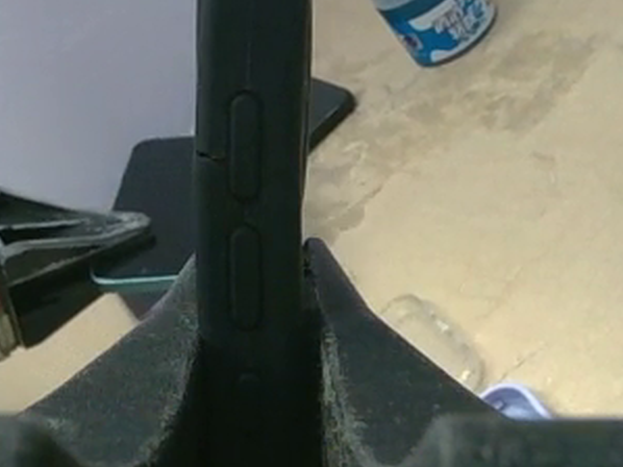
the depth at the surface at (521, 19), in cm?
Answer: 57.2 cm
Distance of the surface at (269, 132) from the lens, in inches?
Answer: 3.8 in
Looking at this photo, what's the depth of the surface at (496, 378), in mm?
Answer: 386 mm
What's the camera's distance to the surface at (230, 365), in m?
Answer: 0.094 m
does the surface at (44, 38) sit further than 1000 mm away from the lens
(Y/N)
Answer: N
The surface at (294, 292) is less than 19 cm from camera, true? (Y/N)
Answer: Y
